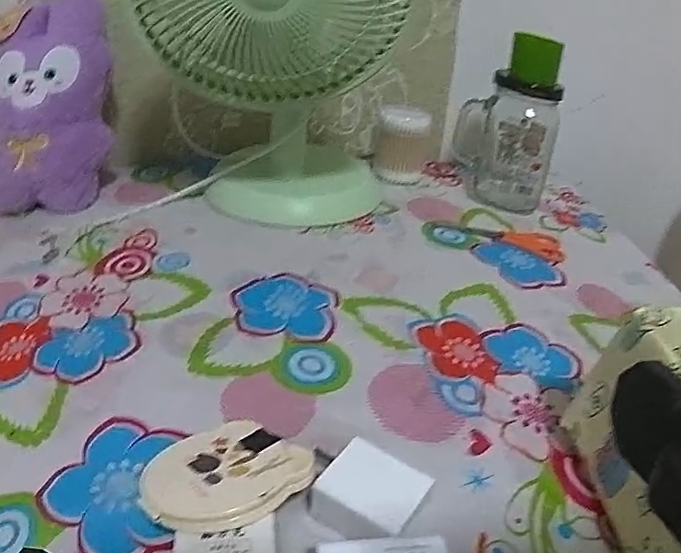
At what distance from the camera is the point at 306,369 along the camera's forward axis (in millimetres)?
336

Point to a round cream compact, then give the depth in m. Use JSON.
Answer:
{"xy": [226, 469], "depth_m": 0.241}

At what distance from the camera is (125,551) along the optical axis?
220mm

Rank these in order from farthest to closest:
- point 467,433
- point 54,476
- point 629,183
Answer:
point 629,183 → point 467,433 → point 54,476

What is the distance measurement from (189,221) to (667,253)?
78.7 centimetres

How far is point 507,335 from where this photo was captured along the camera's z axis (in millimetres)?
389

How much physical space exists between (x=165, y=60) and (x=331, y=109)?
0.259 metres

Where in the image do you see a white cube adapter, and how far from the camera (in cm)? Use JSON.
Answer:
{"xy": [368, 488], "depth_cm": 23.8}

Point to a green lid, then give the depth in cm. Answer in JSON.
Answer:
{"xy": [537, 61], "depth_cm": 49.9}

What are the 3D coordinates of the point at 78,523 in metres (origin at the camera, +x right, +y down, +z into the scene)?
(-0.124, 0.113, 0.227)

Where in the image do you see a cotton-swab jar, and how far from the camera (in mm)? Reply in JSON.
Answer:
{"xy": [402, 145], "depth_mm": 581}

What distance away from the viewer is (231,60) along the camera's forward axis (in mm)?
384

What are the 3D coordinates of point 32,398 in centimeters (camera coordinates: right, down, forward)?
(-18.1, 6.6, 29.3)

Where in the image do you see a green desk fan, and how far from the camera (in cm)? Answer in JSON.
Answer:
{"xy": [280, 35], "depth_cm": 37.1}

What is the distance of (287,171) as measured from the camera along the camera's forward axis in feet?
1.737

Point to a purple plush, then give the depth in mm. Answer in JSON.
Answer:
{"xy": [44, 110], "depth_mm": 454}

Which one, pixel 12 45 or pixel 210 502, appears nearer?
pixel 210 502

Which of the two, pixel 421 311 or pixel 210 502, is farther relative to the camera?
pixel 421 311

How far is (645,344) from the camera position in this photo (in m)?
0.240

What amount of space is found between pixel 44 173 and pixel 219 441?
1.137 ft

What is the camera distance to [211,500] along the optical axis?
219mm

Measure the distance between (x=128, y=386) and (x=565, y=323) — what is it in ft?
1.033

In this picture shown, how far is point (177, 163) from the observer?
0.605 m
